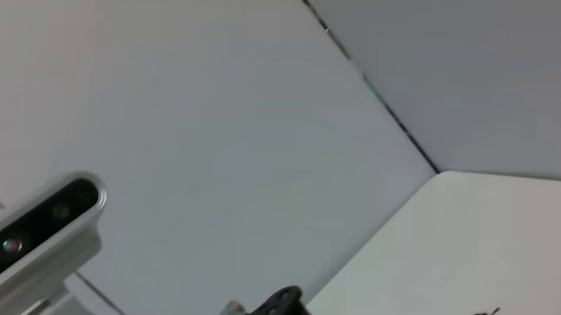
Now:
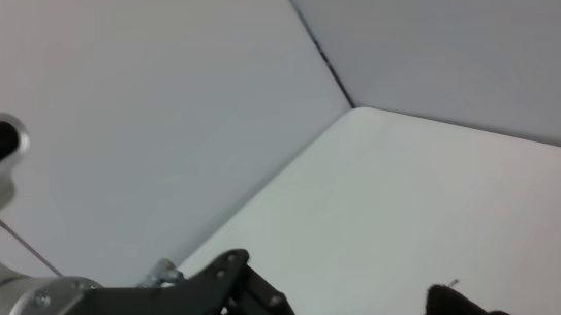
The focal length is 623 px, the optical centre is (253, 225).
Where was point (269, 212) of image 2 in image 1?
[357, 280]
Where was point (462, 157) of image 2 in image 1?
[551, 210]
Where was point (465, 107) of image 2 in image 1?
[550, 160]
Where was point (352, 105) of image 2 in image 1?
[436, 171]
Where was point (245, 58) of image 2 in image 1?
[324, 135]
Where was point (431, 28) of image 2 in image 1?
[502, 85]
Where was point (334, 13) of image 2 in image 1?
[407, 84]
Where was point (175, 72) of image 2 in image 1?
[258, 153]
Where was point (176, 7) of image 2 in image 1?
[256, 95]
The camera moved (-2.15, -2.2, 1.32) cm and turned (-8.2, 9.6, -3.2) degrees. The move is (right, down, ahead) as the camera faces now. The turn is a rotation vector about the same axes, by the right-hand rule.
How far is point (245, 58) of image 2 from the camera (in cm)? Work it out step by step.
Same point in image 1: (324, 135)
Lens distortion: small
Without the rotation = (324, 135) rotated by (8.2, -9.6, 3.2) degrees = (227, 43)
Disparity in x = 227 - 245 = -18 px
Pixels from centre = 227 - 253 = -26 px
Depth = (focal length * move right - pixels from centre * move ahead) / disparity = (623 * (-2.15) - (-26) * 1.32) / (-18) = (-1339.45 - (-34.32)) / (-18) = -1305.13 / (-18) = 72.5 cm
